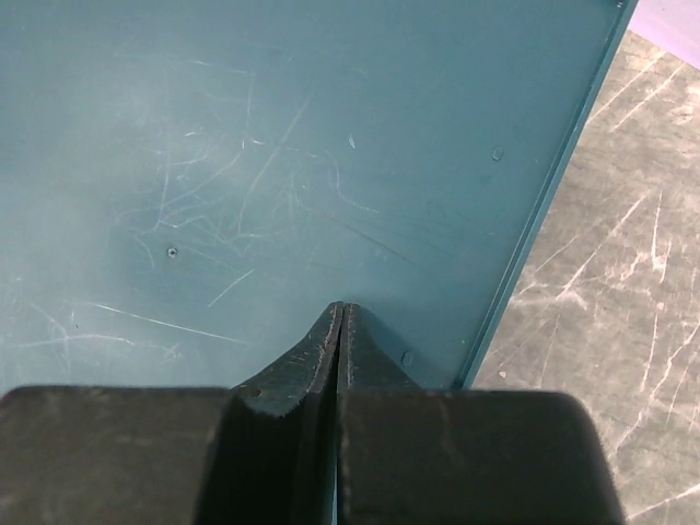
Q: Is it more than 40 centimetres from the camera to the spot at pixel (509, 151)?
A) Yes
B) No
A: B
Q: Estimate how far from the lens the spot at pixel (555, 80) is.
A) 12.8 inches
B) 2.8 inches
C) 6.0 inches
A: C
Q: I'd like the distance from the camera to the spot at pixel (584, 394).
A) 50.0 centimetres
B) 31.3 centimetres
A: B
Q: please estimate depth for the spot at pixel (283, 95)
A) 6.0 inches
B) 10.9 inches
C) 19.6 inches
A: A
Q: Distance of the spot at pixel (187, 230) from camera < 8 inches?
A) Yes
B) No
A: A
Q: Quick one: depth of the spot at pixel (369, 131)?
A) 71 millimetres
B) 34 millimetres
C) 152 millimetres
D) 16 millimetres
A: C
